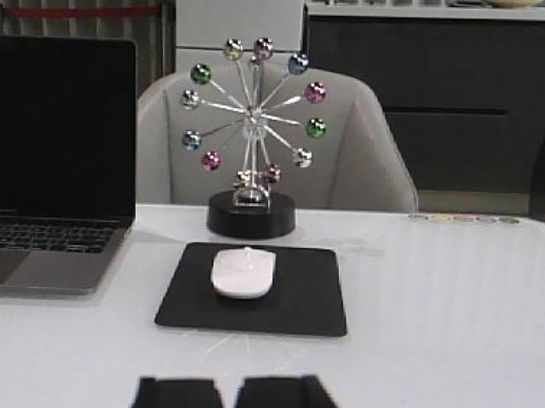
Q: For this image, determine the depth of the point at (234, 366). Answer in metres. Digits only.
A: 0.529
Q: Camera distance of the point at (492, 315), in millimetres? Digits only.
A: 644
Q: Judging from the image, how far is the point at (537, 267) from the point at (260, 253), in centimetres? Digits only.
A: 29.3
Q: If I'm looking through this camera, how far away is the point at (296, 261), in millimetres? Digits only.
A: 738
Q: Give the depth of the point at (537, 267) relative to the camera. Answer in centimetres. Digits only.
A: 76.2
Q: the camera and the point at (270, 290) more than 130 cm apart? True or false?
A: false
